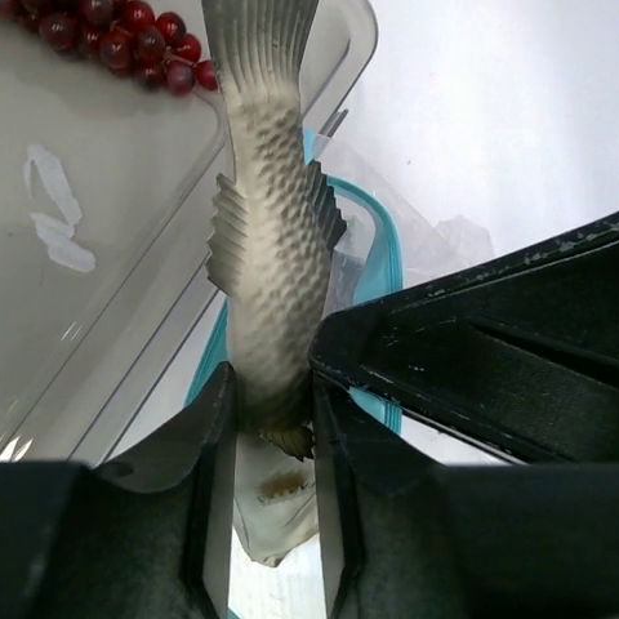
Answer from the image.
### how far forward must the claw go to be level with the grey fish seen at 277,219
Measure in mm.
16 millimeters.

